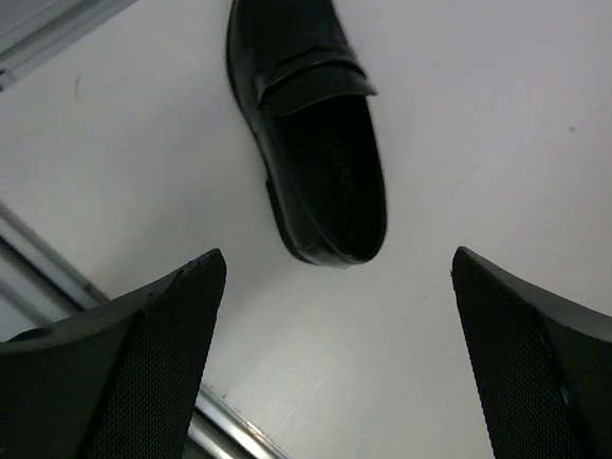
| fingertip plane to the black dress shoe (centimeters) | 17.1 |
